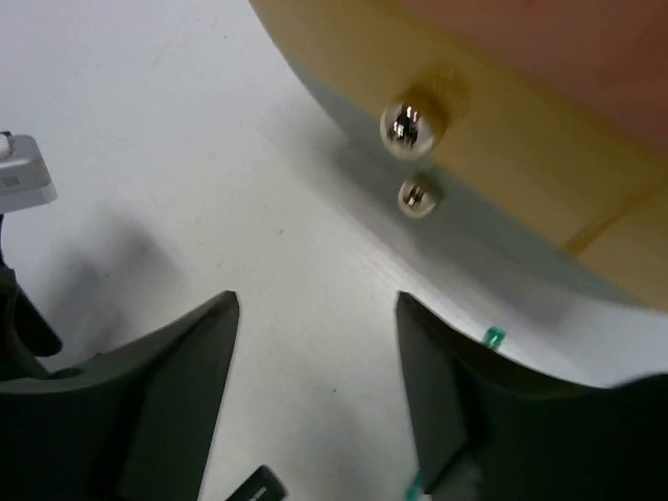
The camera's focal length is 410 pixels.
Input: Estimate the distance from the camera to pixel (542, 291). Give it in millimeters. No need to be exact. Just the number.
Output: 245
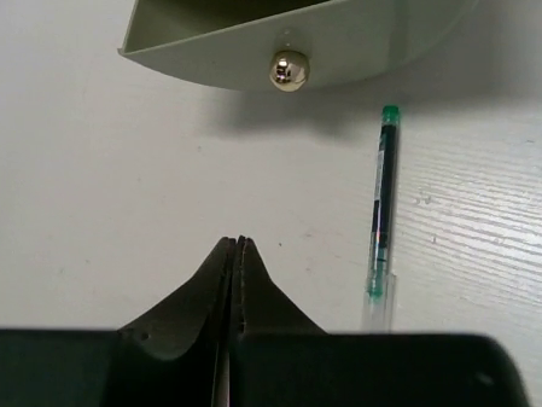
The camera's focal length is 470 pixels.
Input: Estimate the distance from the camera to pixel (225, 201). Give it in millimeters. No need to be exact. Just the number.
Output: 345
